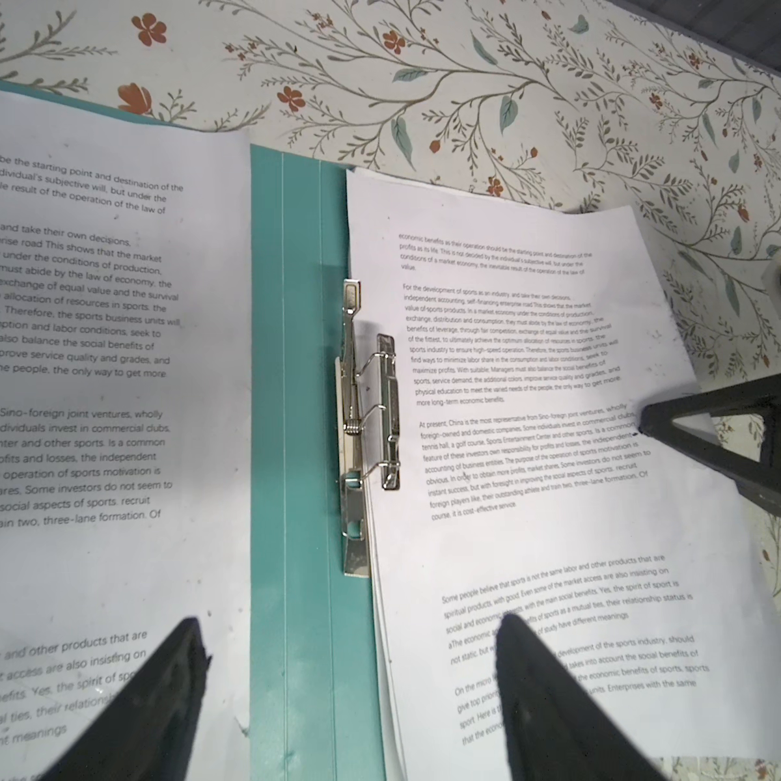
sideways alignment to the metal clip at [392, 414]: Right: 0.022 metres
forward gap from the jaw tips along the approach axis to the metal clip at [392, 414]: 0.116 metres
